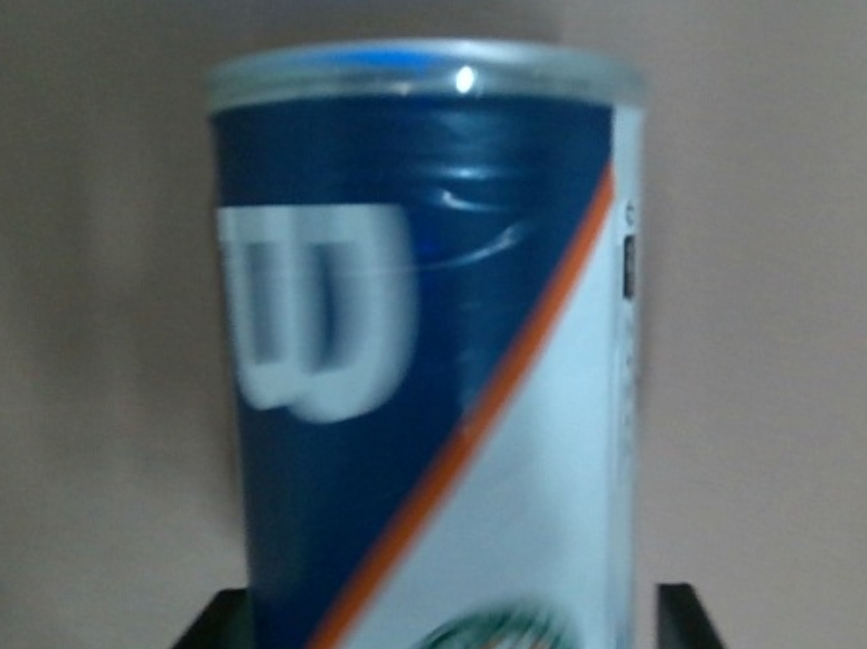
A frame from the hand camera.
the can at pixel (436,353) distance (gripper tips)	86 millimeters.
